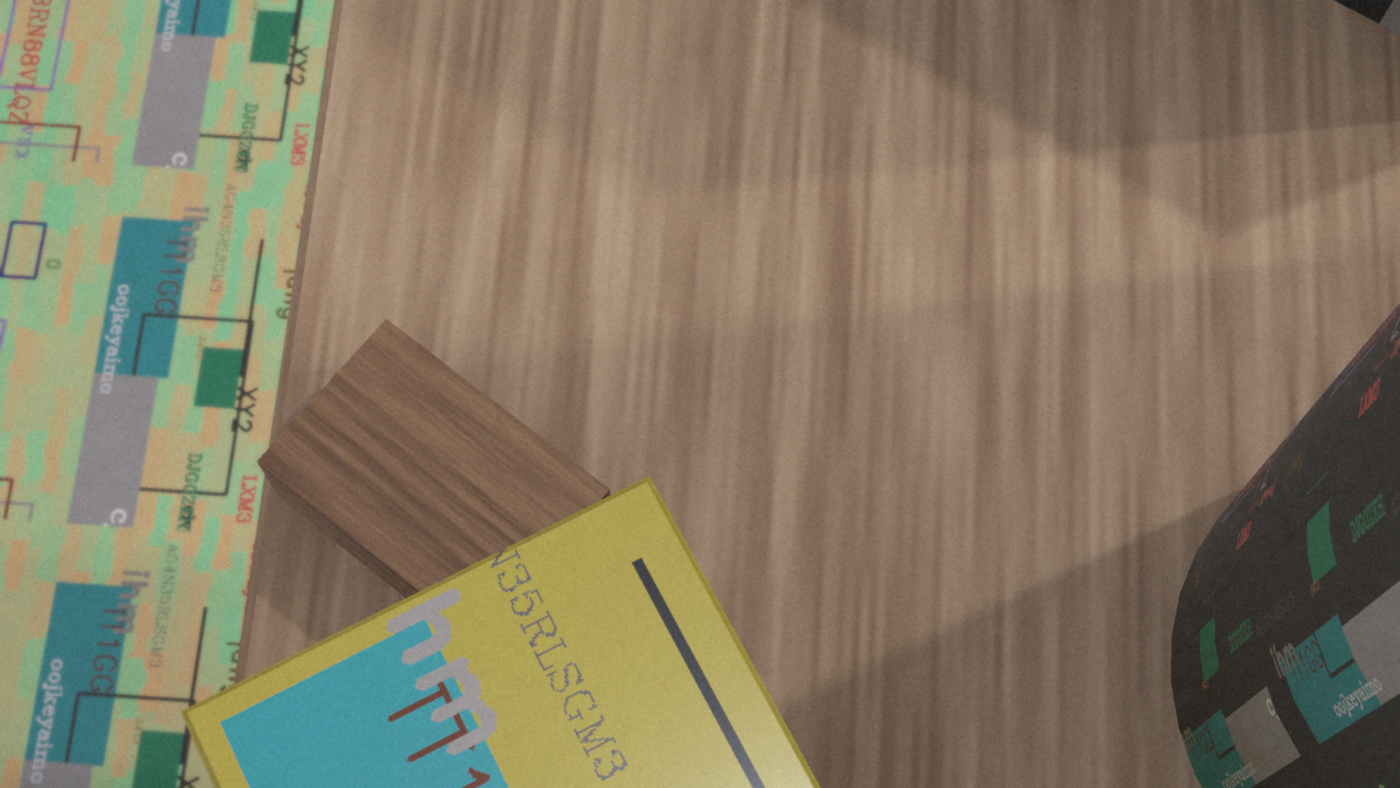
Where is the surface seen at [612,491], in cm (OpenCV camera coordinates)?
(-1.4, 1.5, 32.2)

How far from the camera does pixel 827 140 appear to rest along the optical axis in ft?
1.126

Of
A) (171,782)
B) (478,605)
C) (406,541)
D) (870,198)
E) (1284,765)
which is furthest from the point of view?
(171,782)

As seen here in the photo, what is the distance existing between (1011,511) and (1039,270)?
0.136 ft

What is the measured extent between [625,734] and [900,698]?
84mm

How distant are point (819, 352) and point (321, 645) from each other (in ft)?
0.380

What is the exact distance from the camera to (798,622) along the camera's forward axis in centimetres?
31.5

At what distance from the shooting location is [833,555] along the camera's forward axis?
1.045ft

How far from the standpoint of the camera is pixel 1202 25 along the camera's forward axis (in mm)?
351

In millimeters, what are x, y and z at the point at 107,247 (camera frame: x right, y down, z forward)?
(-336, -83, 1167)

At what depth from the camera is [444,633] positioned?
0.790ft

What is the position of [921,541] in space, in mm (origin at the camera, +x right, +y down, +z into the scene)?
(34, 23, 319)

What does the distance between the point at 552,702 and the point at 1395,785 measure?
0.097 metres

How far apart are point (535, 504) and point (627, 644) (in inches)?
2.58

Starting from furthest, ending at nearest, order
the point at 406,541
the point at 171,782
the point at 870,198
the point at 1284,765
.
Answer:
the point at 171,782 → the point at 870,198 → the point at 406,541 → the point at 1284,765

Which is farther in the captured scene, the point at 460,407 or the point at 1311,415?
the point at 460,407

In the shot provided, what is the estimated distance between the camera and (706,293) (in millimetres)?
334

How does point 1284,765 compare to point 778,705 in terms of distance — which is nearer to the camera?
point 1284,765

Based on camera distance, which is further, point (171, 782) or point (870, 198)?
point (171, 782)

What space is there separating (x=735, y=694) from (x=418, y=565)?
7.7cm

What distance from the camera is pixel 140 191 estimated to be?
117.9 centimetres

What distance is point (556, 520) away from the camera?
0.991ft

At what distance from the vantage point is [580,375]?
1.078 ft
